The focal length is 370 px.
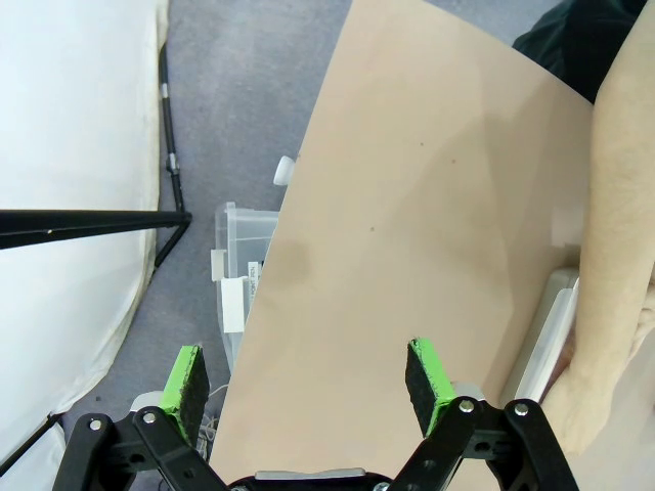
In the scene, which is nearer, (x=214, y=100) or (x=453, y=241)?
(x=453, y=241)

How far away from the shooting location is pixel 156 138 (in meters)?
1.05

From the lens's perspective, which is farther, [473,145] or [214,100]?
[214,100]

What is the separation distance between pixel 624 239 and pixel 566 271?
4.55 inches

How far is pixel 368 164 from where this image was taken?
296 millimetres

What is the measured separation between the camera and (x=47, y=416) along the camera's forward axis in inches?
38.87

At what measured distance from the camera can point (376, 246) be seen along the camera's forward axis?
0.30 m

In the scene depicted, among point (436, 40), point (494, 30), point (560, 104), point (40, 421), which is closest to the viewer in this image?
point (436, 40)

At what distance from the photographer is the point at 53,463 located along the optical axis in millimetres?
1036

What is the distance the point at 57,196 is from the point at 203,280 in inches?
22.56

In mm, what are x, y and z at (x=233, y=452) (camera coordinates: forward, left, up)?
(309, 89, -192)

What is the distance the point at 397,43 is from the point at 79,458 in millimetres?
344

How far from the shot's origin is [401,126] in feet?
0.97

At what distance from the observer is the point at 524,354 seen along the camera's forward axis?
0.33 m

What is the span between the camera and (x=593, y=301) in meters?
0.25

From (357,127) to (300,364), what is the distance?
8.05 inches

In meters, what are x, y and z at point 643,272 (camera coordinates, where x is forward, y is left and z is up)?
(0.215, -0.247, -0.017)

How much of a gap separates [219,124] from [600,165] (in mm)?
1084

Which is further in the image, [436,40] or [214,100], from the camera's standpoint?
[214,100]

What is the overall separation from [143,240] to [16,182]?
1.832 feet

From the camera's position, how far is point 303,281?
30.0 centimetres

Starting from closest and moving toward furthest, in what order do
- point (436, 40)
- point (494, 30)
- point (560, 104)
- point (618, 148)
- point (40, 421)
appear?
1. point (618, 148)
2. point (436, 40)
3. point (560, 104)
4. point (40, 421)
5. point (494, 30)

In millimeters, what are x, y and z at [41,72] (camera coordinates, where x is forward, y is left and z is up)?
(507, 558, 349)
